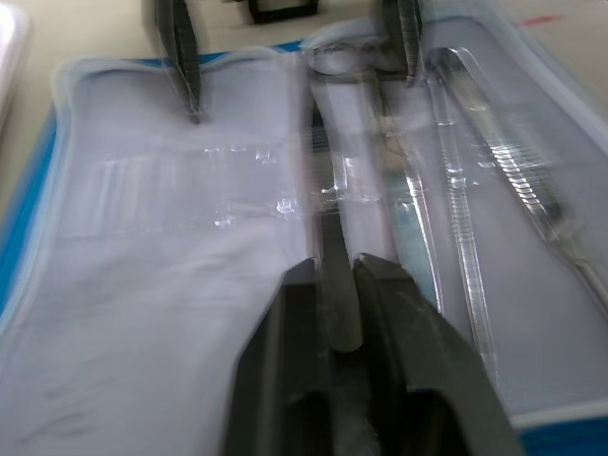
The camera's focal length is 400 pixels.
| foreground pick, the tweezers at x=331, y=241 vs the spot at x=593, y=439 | The spot at x=593, y=439 |
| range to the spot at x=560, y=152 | 0.12 meters |
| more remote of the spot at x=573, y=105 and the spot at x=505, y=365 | The spot at x=573, y=105 |
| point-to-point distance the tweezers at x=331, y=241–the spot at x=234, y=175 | 0.04 meters |
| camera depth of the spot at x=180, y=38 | 0.14 meters |
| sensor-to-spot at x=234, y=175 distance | 0.12 meters |
